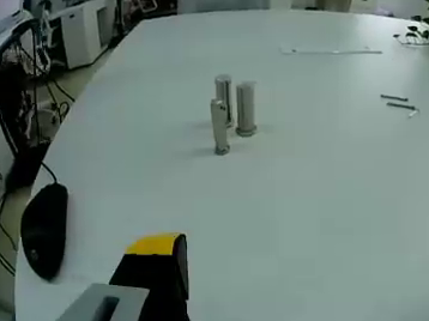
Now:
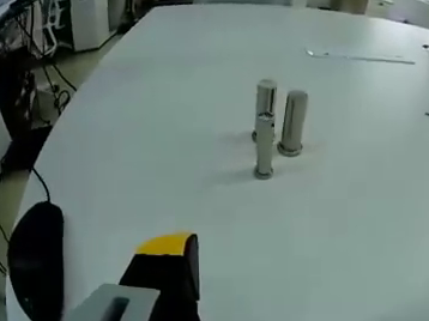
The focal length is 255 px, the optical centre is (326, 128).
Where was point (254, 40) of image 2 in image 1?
[229, 44]
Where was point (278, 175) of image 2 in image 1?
[234, 153]
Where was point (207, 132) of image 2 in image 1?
[182, 123]
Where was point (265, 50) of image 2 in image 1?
[238, 53]
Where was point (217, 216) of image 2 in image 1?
[184, 183]
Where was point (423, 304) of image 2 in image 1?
[353, 257]
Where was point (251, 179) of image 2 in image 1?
[213, 155]
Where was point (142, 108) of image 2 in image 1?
[130, 109]
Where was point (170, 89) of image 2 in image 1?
[154, 92]
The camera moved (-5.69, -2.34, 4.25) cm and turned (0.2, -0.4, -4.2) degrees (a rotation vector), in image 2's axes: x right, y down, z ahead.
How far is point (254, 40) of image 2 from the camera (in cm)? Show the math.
In image 1: (229, 44)
Lens distortion: too large to triangulate
Depth ≈ 53.4 cm
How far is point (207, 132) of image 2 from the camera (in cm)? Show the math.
In image 1: (182, 123)
Lens distortion: too large to triangulate
Depth ≈ 25.6 cm
